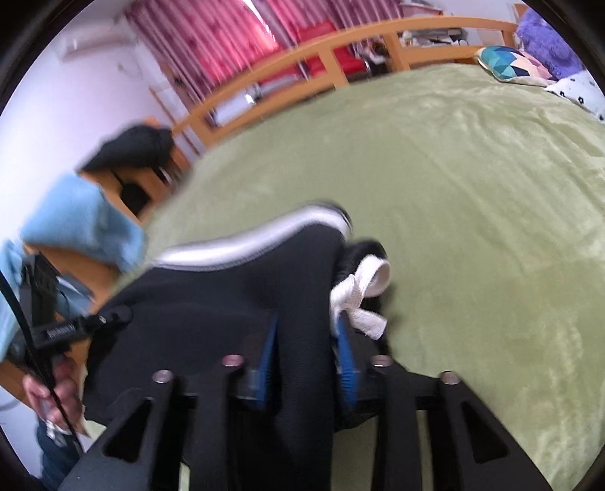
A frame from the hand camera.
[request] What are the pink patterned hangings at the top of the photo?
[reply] Curtains
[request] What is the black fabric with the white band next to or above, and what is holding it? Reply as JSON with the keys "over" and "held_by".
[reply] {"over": "bed with a green cover", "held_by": "black gripper"}
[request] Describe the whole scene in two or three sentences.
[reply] A black gripper holds a piece of black fabric with a white band over a bed covered in light green fabric. A wooden rail runs along the far side of the bed, with pink patterned curtains behind it. At the left, part of a person's hand is visible near a black device.
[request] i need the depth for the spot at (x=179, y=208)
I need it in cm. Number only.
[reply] 71
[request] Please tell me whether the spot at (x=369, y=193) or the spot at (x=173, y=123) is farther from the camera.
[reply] spot at (x=173, y=123)
